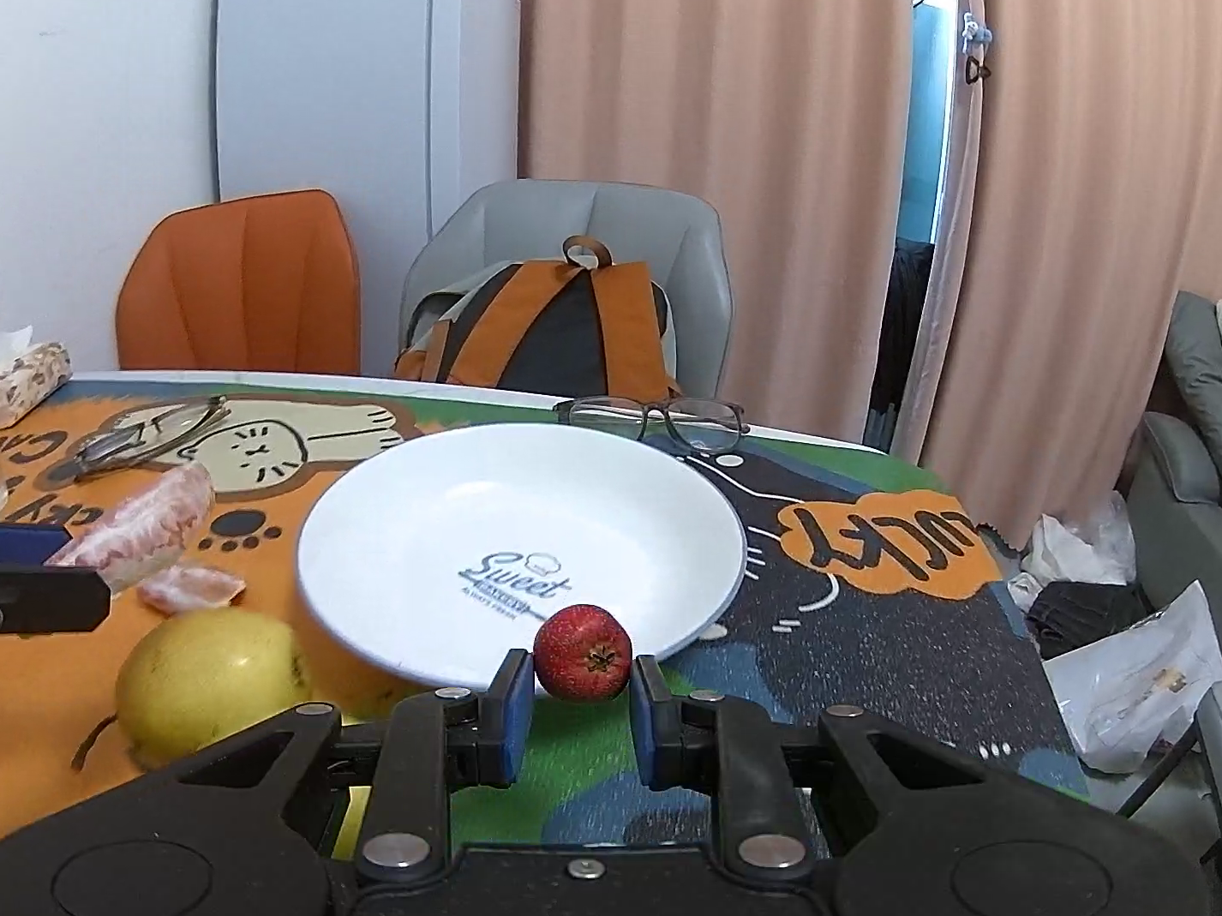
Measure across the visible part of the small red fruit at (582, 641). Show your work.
Actual size ≈ 2.2 cm
Edge pixels: (582, 604), (582, 702)
Size in pixels = 702 − 604 = 98 px
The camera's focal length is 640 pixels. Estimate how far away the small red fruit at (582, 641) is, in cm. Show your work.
Depth = focal length × actual size ÷ size in pixels = 640 × 2.2 ÷ 98 = 14.4 cm
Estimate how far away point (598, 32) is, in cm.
115.2
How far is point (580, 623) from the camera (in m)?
0.143
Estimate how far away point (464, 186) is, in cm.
102.2
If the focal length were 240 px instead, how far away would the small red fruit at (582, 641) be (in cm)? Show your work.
Depth = focal length × actual size ÷ size in pixels = 240 × 2.2 ÷ 98 = 5.4 cm
